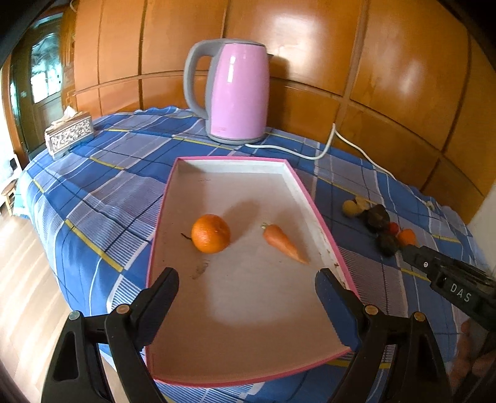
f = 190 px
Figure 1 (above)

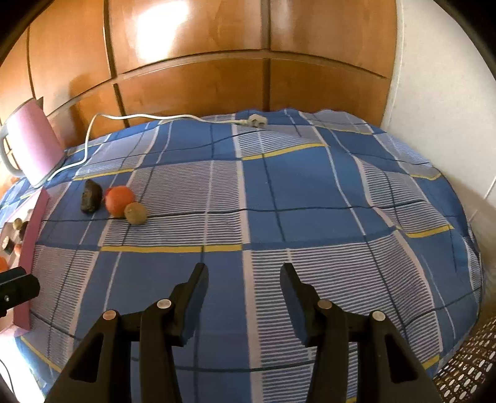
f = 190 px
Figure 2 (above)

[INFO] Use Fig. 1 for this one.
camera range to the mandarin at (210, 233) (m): 0.178
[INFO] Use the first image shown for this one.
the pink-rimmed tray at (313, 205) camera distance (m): 0.240
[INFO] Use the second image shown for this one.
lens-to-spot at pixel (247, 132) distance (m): 0.284
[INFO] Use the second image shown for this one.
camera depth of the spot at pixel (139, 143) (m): 0.336
